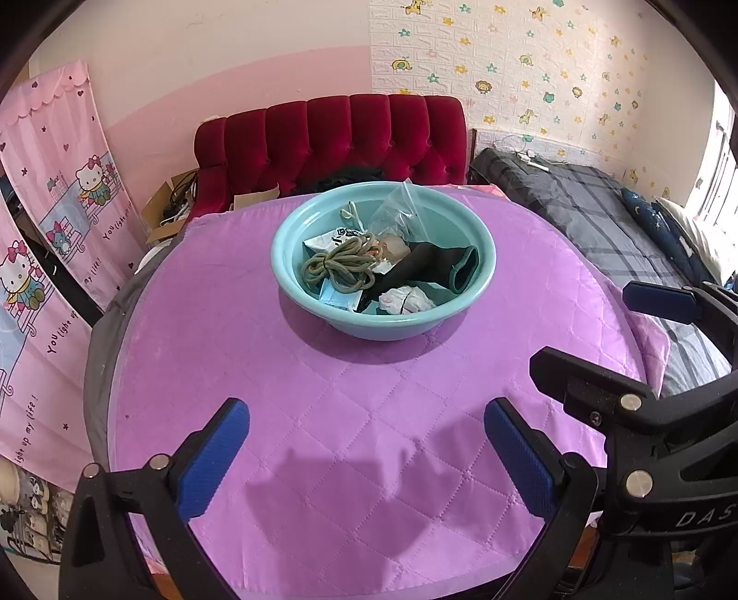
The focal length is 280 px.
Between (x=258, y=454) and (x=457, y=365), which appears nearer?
(x=258, y=454)

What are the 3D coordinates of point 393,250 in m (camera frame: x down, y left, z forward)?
(-0.087, -0.037, 0.350)

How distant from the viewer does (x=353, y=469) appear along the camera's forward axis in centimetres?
26.1

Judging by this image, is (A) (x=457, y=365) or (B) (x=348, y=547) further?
(A) (x=457, y=365)

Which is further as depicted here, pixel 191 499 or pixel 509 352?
pixel 509 352

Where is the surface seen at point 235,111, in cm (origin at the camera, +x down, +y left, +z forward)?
(-97.0, 60.0, 95.6)

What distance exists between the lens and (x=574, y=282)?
0.383m

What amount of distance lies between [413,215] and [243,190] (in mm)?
1017

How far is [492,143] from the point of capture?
1200 mm

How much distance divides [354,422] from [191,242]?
468mm

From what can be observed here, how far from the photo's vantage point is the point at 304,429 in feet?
0.943

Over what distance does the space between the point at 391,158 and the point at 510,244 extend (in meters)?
0.890

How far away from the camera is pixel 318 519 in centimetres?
22.8

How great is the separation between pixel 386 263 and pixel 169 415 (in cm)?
34.3

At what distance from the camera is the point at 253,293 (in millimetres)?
401

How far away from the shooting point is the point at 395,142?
1069 millimetres

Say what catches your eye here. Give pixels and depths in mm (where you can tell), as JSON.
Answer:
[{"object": "purple quilted cloth", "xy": [351, 439], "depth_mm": 281}, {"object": "light blue basin", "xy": [295, 277]}, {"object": "red tufted sofa", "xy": [332, 134], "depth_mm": 1014}, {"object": "crumpled white tissue", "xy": [406, 300], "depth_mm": 333}, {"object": "coiled olive rope", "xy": [342, 266]}, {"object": "blue face mask", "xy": [337, 298], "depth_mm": 333}]

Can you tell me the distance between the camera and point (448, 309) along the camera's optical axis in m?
0.253
